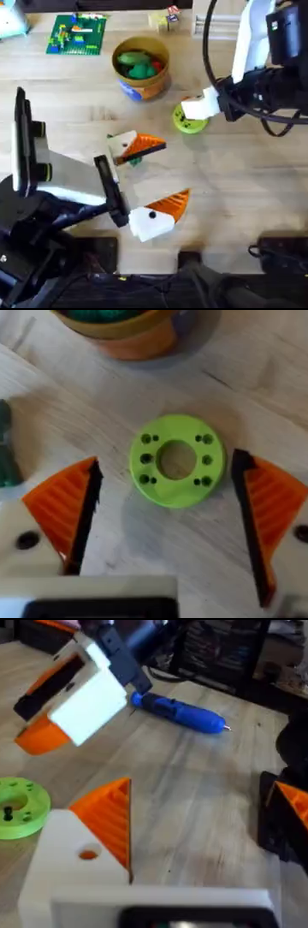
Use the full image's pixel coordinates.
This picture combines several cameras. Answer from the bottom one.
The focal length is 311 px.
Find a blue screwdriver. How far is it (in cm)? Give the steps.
Position in the image: (180, 708)
Edges: (176, 723), (183, 702)
Apparent size = sqrt((183 - 176)^2 + (723 - 702)^2) = 22 px
Actual size ≈ 4.6 cm
Depth = focal length * actual size / apparent size = 311 * 4.6 / 22 = 65.0 cm
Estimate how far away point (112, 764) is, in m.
0.517
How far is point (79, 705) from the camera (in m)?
0.269
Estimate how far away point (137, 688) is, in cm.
28.3
